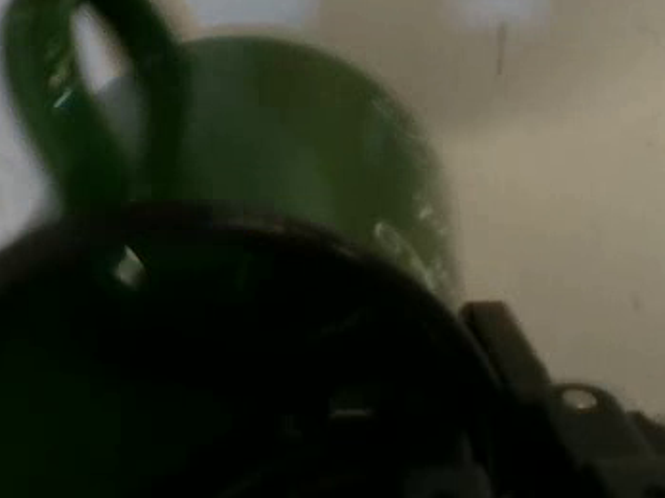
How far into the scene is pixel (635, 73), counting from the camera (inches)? Around 9.0 inches.
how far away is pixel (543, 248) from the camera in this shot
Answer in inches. Estimated at 9.6 inches.
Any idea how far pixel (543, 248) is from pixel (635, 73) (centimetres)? My estimate is 4.0 centimetres.
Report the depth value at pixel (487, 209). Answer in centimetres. Somewhere near 24.4 centimetres.
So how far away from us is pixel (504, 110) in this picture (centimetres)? Its depth is about 23.7 centimetres.
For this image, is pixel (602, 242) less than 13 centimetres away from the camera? No
